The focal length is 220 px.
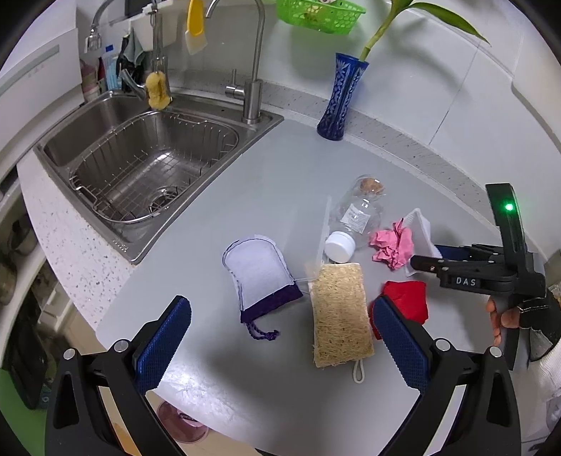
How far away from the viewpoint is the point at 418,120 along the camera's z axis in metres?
0.344

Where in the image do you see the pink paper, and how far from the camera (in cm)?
(392, 246), 23.5 cm

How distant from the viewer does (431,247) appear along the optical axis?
220 mm

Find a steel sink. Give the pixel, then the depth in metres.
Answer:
(145,167), 0.482 metres

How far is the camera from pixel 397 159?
413 millimetres

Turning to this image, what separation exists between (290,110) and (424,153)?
1.034 ft

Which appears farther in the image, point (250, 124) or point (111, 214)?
point (250, 124)

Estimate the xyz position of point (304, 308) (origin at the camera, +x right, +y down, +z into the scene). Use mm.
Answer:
(25, 82, 210)

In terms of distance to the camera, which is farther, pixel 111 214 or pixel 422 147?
pixel 422 147

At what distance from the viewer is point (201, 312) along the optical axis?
0.192m

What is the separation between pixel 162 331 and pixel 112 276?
0.616ft

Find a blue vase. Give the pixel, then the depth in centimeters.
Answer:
[339,100], 33.9 centimeters

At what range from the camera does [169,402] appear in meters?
0.133

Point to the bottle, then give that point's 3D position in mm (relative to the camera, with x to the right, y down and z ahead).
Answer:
(355, 221), at (103, -10, 289)

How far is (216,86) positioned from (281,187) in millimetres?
404

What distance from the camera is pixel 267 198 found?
0.290 metres

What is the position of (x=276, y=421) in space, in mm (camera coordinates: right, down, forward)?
(-4, 173, 140)

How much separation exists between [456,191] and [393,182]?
0.661 feet

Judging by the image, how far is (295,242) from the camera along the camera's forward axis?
0.255m

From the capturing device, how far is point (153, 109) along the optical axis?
1.373 ft

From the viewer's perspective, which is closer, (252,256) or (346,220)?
(252,256)
